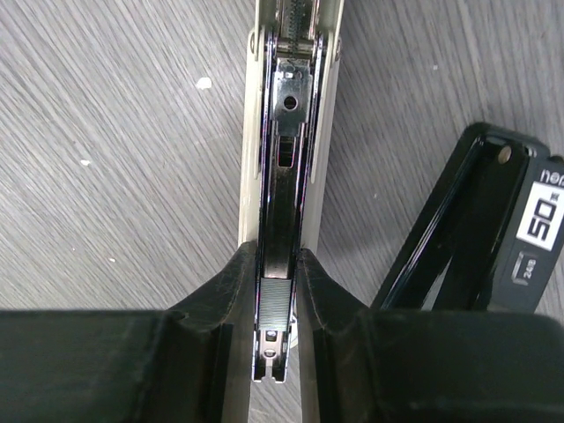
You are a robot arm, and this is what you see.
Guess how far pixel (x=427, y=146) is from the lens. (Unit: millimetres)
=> 136 millimetres.
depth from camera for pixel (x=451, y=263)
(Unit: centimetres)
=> 12.9 centimetres.
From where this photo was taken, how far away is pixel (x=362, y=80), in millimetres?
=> 126 millimetres.
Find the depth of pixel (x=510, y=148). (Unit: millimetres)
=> 111 millimetres.
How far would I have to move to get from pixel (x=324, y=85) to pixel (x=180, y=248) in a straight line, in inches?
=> 4.0 inches.
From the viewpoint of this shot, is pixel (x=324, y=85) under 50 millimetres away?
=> No.
